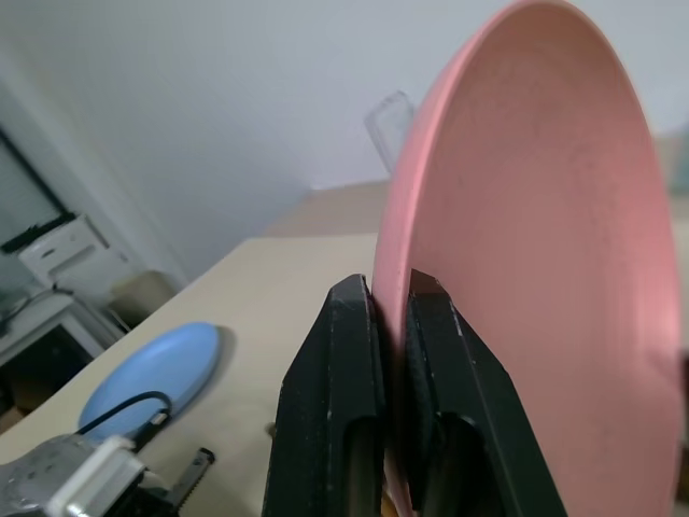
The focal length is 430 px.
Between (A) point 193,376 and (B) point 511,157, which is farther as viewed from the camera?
(A) point 193,376

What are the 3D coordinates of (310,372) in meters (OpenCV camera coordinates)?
(-0.004, 0.017, 0.065)

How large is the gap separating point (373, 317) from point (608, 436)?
149 millimetres

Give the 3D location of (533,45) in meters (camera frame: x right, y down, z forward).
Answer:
(0.059, -0.064, 0.127)

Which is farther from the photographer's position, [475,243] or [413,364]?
[475,243]

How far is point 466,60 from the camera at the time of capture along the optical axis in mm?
88

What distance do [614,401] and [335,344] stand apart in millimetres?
165

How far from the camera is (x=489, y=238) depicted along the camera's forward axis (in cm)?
13.3

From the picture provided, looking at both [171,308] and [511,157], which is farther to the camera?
[171,308]

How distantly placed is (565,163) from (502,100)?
5.5 centimetres

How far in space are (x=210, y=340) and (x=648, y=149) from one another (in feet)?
1.720

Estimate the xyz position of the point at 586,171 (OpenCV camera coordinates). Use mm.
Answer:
(102, -35, 173)

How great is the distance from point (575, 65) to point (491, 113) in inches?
1.87

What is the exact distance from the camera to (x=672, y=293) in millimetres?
188

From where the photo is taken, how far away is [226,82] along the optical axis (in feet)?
2.906

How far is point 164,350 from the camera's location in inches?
24.20

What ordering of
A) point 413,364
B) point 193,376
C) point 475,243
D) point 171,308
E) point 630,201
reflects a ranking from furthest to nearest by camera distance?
point 171,308 → point 193,376 → point 630,201 → point 475,243 → point 413,364

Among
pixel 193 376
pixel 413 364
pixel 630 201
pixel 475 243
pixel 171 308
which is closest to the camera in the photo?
pixel 413 364

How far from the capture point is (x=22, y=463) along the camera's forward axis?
0.259m

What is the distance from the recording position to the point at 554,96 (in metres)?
0.147

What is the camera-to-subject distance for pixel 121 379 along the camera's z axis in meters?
0.593

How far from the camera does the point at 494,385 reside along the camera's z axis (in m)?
0.064

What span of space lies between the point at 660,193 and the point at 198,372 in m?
0.506
